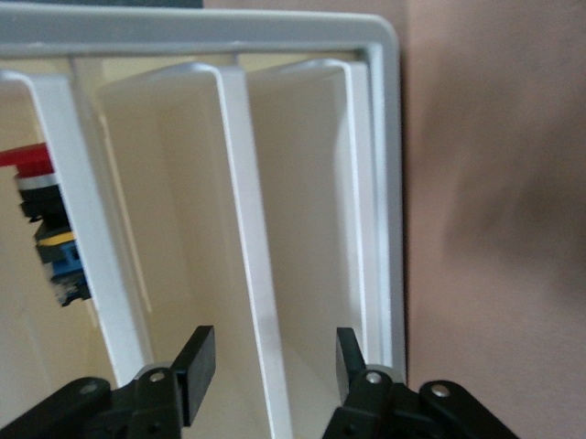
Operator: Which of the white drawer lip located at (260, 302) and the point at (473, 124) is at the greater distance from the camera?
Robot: white drawer lip located at (260, 302)
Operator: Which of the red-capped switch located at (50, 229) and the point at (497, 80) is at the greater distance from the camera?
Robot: red-capped switch located at (50, 229)
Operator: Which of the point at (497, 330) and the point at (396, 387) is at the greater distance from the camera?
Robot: point at (497, 330)
